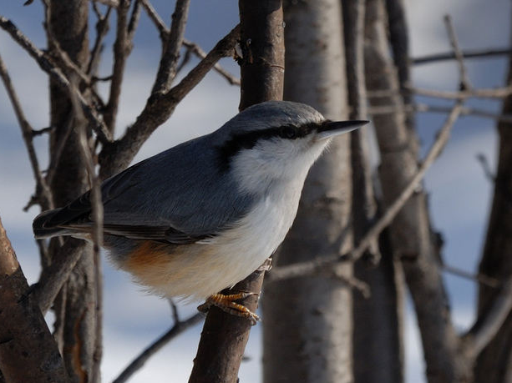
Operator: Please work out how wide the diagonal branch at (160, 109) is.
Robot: 0.011 meters
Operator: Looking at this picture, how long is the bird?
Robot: 0.133 meters
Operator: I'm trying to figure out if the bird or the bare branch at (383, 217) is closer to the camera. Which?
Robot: the bird
